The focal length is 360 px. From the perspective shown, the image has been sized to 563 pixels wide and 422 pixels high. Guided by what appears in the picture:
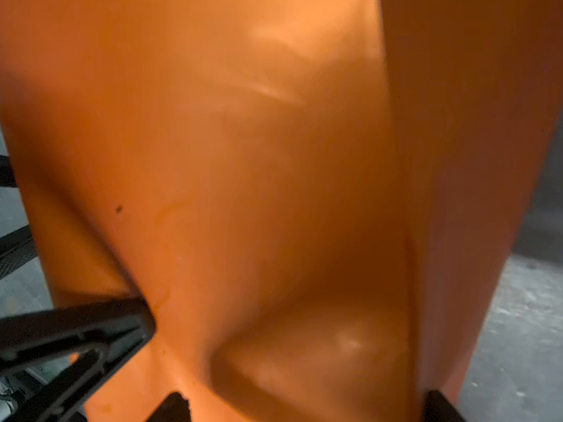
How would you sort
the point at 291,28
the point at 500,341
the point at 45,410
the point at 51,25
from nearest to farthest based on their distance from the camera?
the point at 291,28 → the point at 51,25 → the point at 45,410 → the point at 500,341

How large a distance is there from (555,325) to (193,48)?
5.36 inches

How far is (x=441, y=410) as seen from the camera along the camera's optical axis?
0.269ft

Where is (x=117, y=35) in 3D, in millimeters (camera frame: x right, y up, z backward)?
(-31, 31, -67)

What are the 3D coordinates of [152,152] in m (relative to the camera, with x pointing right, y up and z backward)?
(-0.027, 0.012, -0.075)

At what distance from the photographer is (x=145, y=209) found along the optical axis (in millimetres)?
87

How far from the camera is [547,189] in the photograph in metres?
0.107

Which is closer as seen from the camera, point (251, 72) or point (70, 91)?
point (251, 72)

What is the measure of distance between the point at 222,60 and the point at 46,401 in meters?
0.099

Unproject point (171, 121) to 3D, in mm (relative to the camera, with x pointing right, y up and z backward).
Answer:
(-21, 16, -69)

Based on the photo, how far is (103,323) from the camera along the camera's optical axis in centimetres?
9.9

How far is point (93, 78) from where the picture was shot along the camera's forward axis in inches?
2.92

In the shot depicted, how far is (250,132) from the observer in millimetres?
62

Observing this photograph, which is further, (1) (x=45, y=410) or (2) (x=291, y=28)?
(1) (x=45, y=410)

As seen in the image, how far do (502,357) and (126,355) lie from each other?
0.131m

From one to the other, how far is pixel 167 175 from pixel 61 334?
0.168ft

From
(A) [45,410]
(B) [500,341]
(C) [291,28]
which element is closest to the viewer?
(C) [291,28]

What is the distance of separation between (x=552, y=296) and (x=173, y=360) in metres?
0.124

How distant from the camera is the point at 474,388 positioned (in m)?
0.139

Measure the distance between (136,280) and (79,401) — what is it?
35 mm

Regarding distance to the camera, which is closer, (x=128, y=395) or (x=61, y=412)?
(x=61, y=412)

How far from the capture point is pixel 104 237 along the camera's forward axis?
106 mm

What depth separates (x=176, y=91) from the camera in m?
0.066
